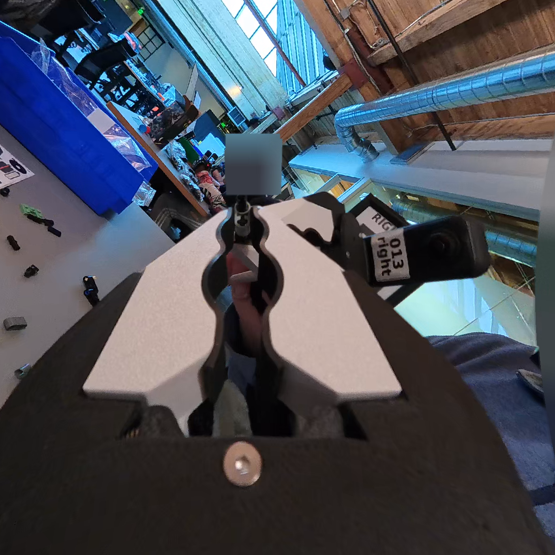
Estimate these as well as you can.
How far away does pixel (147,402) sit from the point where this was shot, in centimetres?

6.3

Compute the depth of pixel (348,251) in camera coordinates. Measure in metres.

0.244

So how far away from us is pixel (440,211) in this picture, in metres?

3.953

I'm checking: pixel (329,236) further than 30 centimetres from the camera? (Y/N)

N

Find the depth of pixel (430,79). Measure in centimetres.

367.4

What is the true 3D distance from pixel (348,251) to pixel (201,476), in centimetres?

21.0

